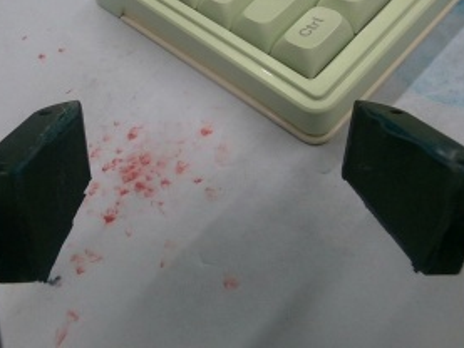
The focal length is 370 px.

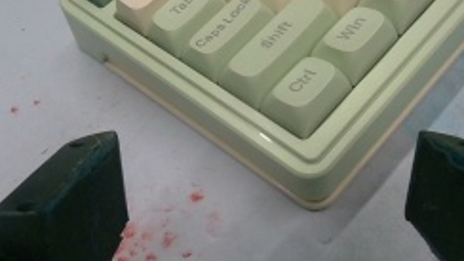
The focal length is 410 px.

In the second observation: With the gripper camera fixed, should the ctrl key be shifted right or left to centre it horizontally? left
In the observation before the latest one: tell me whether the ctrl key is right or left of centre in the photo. right
